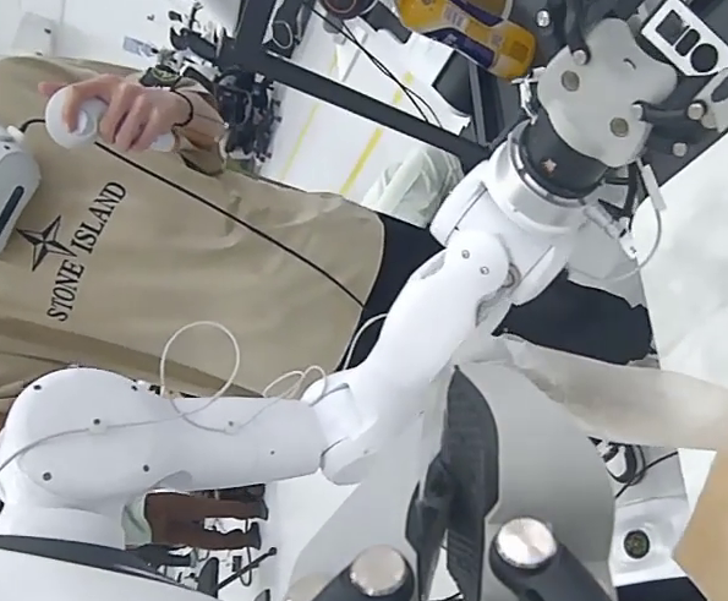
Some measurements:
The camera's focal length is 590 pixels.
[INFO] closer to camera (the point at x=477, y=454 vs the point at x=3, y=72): point at x=477, y=454
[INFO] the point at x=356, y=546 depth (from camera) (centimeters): 9
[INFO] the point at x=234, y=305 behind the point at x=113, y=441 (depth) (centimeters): 45
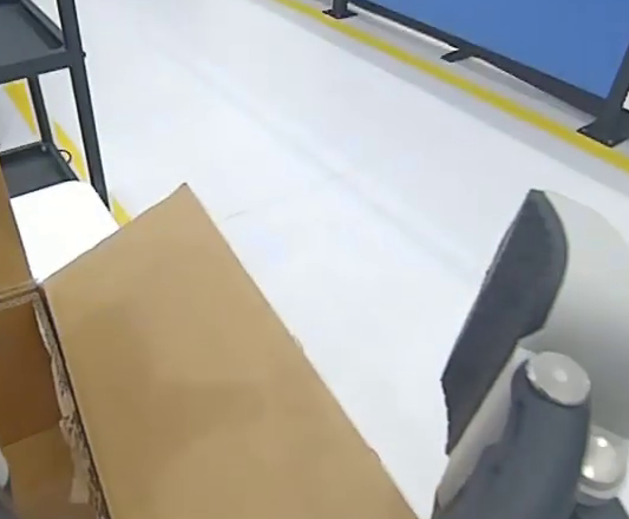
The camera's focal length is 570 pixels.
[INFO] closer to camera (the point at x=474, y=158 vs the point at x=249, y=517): point at x=249, y=517
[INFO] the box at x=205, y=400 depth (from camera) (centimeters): 27
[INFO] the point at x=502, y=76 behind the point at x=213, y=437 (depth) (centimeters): 213
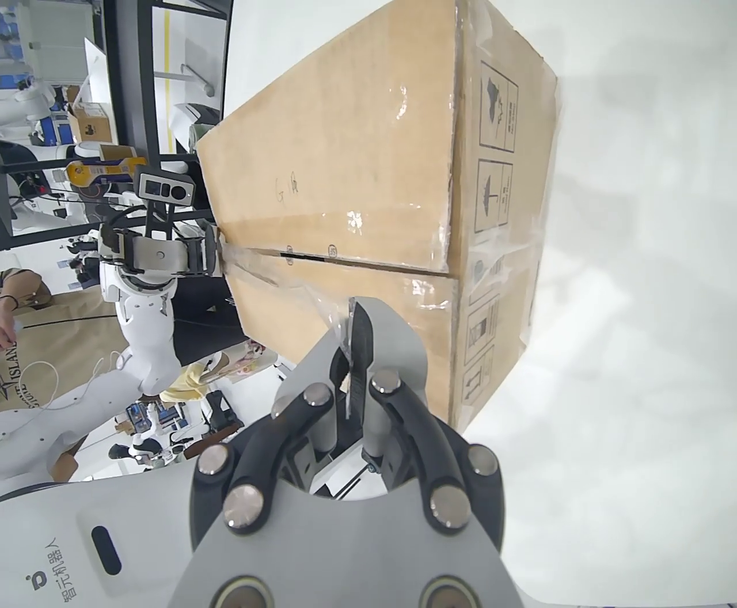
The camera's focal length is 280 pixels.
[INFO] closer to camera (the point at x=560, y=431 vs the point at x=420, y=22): point at x=420, y=22
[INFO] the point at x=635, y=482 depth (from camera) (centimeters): 24
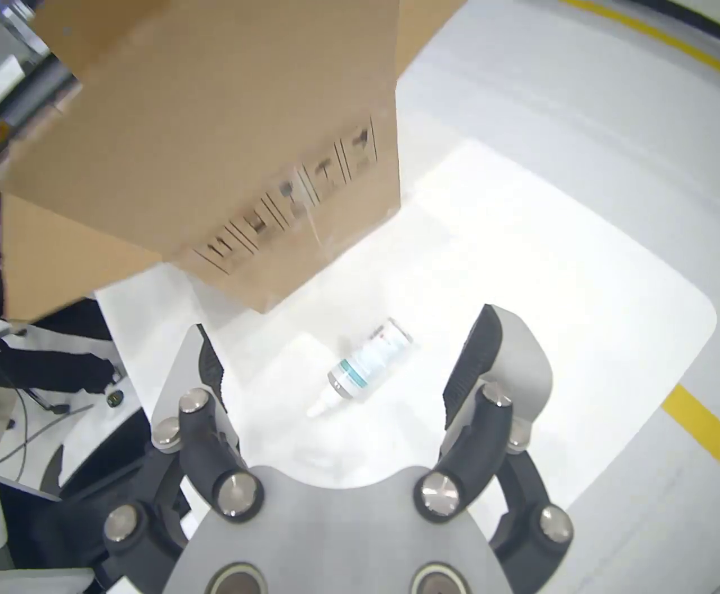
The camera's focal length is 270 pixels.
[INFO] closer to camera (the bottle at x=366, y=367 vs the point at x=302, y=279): bottle at x=366, y=367
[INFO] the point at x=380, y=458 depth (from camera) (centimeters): 28
